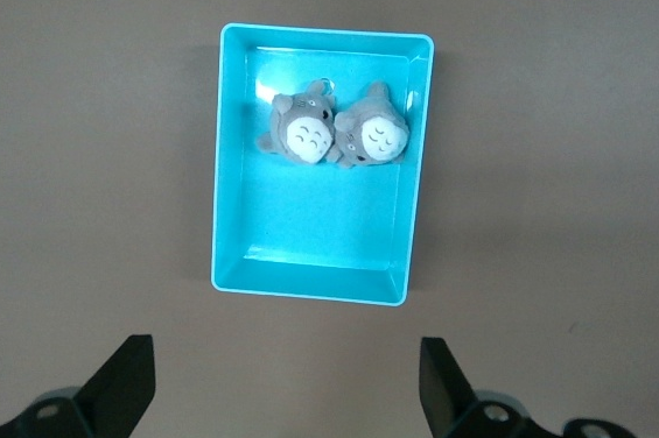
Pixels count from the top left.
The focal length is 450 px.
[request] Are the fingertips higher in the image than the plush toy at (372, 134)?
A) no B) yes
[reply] A) no
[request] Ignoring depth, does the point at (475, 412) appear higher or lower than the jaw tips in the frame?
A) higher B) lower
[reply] B) lower
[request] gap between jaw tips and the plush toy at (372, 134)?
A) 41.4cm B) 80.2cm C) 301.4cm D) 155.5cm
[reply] A) 41.4cm
